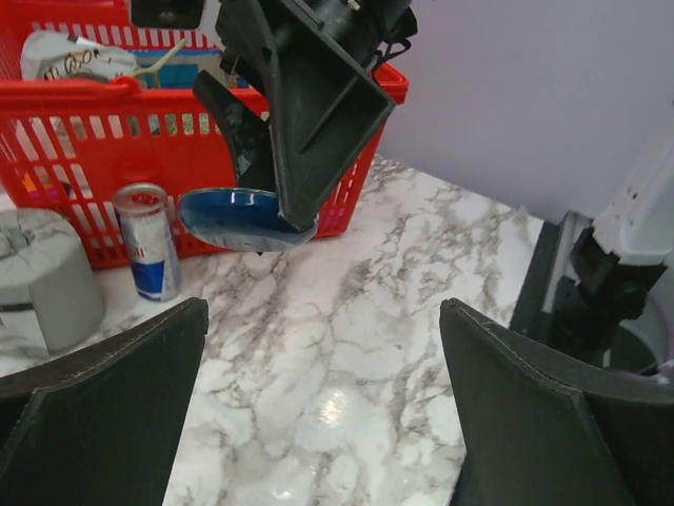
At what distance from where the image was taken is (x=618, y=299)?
44.8 centimetres

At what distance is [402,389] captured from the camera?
0.447m

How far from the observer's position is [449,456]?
0.399 m

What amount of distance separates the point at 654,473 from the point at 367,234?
0.591m

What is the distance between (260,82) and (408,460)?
0.351m

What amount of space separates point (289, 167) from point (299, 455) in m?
0.292

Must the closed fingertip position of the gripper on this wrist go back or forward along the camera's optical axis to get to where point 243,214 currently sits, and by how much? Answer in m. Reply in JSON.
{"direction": "forward", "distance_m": 0.043}

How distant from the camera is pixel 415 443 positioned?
1.328ft

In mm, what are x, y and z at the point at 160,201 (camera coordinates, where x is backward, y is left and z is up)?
(-417, 182, 57)

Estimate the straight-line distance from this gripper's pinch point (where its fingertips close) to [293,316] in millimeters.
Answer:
359

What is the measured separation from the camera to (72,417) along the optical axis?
7.6 centimetres

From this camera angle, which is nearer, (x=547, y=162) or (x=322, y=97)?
(x=322, y=97)

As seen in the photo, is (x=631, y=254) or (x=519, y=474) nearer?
(x=519, y=474)

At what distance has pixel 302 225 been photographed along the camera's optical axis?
0.195 m

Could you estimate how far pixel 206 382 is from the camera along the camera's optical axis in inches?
16.60

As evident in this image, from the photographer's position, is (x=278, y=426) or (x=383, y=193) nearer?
(x=278, y=426)

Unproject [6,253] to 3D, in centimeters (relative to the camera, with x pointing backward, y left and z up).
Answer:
(-35.7, 29.1, 0.4)

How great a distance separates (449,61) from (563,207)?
34.1 cm

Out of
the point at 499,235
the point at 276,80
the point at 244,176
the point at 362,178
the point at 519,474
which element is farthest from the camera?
the point at 499,235

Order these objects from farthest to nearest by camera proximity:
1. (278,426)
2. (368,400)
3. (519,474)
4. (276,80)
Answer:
(368,400)
(278,426)
(276,80)
(519,474)

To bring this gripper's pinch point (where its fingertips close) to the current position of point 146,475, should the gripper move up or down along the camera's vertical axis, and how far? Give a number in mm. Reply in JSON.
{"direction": "down", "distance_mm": 37}

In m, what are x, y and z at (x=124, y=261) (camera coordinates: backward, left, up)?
(-0.509, 0.267, -0.005)

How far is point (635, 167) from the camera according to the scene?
40.9 centimetres

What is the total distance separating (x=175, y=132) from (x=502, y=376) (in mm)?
407

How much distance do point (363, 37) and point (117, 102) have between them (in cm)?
23.9

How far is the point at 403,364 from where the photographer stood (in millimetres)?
472

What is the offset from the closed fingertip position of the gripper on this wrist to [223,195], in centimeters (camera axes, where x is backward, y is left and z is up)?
(-4.0, 4.7, 4.7)
